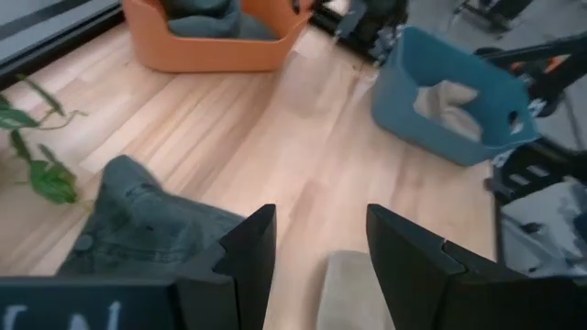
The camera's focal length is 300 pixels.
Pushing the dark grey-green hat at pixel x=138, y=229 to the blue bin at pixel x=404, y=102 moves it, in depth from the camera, farther
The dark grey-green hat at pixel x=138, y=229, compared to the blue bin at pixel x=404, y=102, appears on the left side in the image.
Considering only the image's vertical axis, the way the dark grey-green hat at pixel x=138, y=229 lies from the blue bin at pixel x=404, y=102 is down.
